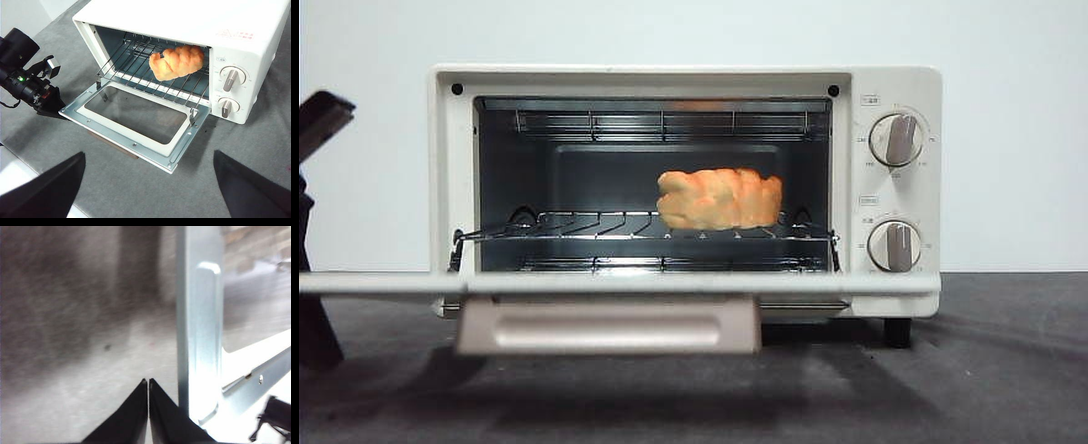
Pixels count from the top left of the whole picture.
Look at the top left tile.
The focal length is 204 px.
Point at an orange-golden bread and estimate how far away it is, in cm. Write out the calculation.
Pixel: (177, 62)
Edge pixels: (151, 69), (204, 55)
Size in the image = sqrt((204 - 151)**2 + (69 - 55)**2) = 55 px
Actual size ~ 10.5 cm
Distance = focal length * actual size / size in the image = 204 * 10.5 / 55 = 38.9 cm
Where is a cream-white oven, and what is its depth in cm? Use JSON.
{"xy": [182, 18], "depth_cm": 33.2}
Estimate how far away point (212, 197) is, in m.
0.359
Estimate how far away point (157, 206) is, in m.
0.370
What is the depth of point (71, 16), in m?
0.871
